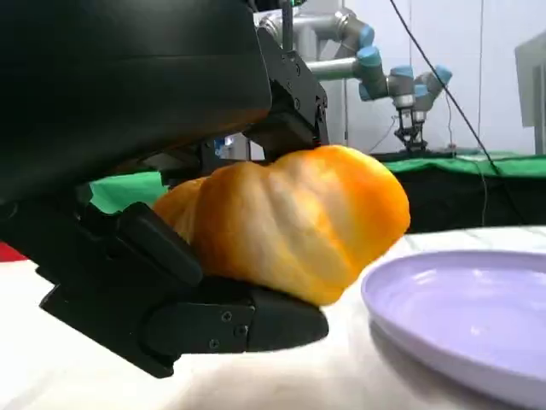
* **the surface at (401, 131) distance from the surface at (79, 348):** 1208 millimetres.
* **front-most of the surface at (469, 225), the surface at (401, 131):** The surface at (469, 225).
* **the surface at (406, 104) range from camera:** 1178 millimetres.
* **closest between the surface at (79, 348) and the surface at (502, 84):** The surface at (79, 348).
